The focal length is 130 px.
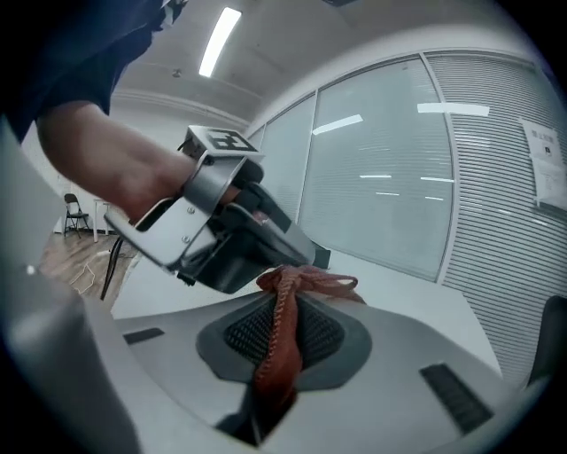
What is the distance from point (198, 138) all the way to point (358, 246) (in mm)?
912

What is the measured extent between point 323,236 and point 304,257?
91.4cm

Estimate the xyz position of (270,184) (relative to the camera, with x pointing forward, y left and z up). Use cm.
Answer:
(162.0, 18.5, 50.2)

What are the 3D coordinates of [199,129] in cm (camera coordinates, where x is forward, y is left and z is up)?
(10.8, 8.9, 9.9)

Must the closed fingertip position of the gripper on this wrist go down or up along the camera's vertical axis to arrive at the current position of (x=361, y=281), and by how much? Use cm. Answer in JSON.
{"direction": "down", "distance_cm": 15.6}

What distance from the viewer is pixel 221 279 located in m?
0.123

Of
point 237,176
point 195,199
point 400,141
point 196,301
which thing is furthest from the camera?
point 400,141

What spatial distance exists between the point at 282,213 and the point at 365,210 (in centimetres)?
82.5

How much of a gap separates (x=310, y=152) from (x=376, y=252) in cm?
100.7

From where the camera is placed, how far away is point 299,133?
1.282 m

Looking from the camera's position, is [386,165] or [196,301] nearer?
[196,301]

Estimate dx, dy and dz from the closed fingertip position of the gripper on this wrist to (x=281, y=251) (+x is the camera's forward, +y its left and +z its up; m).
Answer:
(0.025, -0.003, 0.027)

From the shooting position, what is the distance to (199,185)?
87 mm

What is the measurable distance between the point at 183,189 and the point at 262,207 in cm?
6.9

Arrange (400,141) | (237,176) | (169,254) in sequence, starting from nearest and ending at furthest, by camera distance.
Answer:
1. (169,254)
2. (237,176)
3. (400,141)

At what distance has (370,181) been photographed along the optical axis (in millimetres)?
749

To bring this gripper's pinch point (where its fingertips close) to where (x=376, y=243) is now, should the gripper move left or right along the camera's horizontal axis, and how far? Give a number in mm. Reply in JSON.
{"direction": "right", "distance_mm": 551}

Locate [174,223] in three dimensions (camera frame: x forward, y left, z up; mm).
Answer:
(77, 76, 2)

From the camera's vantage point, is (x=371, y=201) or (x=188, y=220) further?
(x=371, y=201)

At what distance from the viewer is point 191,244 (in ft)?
0.263

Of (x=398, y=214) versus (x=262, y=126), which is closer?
(x=398, y=214)

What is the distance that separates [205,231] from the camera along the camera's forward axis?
0.090 m

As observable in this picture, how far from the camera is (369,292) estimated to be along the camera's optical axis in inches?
14.29

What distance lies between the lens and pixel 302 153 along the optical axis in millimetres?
1230

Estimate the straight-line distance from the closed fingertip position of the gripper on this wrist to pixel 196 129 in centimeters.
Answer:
17.6

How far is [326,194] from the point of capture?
100.8 cm

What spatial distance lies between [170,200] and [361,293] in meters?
0.474
